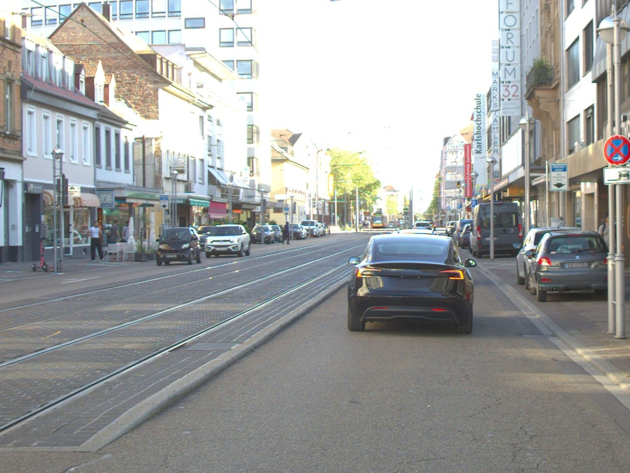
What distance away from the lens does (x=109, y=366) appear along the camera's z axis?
1469 cm

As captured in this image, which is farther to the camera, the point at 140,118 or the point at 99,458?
the point at 140,118

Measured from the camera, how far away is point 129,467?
867 cm

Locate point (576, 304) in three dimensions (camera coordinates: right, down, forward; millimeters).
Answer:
(5271, 1354, 27362)

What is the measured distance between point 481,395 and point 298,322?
28.3 ft

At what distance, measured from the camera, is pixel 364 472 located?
870 centimetres

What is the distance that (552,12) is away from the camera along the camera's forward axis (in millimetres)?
71133

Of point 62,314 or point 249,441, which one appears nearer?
point 249,441

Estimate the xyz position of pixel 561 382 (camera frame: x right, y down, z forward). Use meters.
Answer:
(2.57, 1.51, 14.15)

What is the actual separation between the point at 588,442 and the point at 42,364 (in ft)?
23.4

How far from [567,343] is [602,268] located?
807cm

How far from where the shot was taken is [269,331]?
64.1 ft

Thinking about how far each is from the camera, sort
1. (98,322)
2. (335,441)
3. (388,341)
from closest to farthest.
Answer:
(335,441), (388,341), (98,322)

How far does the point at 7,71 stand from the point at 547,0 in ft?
108

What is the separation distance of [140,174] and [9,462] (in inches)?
2734

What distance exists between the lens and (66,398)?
478 inches

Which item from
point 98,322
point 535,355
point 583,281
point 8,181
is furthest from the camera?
point 8,181

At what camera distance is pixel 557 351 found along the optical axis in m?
17.8

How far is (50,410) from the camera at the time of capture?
37.3 ft

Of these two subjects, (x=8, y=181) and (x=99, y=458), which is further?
(x=8, y=181)

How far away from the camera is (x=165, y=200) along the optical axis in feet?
251

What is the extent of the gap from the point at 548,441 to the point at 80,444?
11.3ft

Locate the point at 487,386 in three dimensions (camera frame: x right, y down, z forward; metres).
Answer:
(1.74, 1.50, 13.69)
